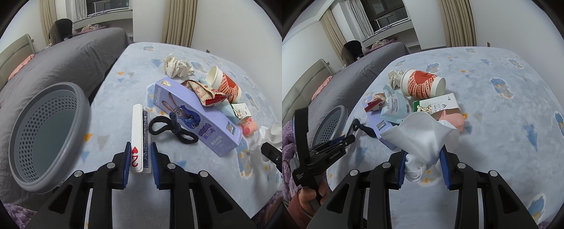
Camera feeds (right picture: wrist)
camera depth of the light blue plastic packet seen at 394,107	7 inches
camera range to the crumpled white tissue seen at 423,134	4 inches
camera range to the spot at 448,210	4 inches
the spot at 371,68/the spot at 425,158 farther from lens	The spot at 371,68
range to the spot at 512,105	7 inches
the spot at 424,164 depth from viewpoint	4 inches
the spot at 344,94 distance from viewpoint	20 inches
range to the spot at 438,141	4 inches
